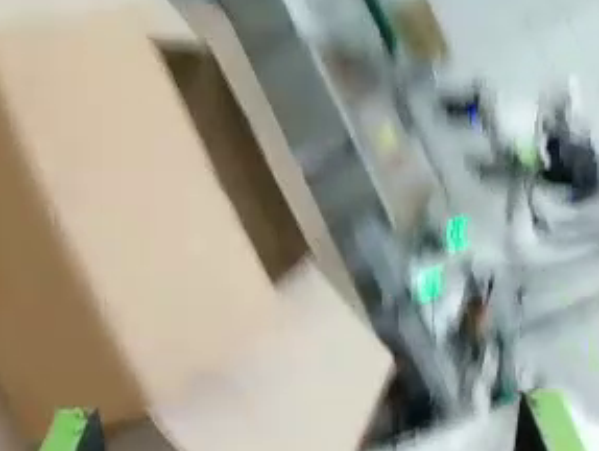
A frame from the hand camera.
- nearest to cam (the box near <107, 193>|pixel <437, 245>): the box near <107, 193>
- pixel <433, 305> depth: 2.08 m
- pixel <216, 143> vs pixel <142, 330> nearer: pixel <142, 330>
